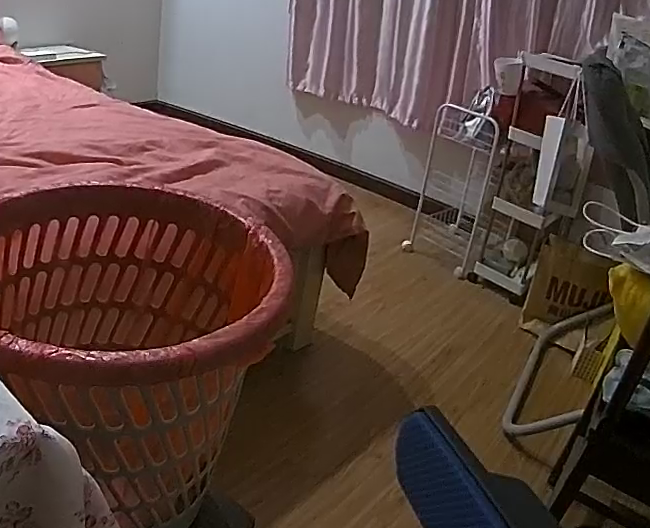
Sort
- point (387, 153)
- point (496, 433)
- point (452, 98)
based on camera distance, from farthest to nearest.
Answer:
point (387, 153) → point (452, 98) → point (496, 433)

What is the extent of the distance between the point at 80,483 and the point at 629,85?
194.1 centimetres

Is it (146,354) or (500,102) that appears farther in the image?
(500,102)

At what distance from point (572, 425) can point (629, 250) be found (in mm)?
757

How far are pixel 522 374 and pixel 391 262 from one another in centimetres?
66.0

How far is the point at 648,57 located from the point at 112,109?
5.479ft

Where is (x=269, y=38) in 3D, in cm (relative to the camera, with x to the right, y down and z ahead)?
(-22.7, -106.1, 278.6)

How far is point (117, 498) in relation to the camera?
1.277 ft

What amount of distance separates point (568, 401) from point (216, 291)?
1296 mm

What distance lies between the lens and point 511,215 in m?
1.970

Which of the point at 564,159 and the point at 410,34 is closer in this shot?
the point at 564,159

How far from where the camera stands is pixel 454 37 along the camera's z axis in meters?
2.254

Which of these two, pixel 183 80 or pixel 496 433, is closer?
pixel 496 433

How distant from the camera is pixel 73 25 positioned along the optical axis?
267.6cm

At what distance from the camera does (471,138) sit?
1.988 meters

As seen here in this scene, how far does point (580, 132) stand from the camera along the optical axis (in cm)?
167.3

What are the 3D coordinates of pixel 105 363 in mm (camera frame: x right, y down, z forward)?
(-115, 54, 310)

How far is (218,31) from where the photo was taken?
9.643ft

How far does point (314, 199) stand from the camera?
130.1cm

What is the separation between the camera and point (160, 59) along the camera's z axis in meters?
3.199

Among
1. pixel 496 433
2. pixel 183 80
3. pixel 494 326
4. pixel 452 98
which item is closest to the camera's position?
pixel 496 433

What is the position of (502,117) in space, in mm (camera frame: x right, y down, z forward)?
(587, -450, 1889)

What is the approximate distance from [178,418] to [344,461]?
0.895 m
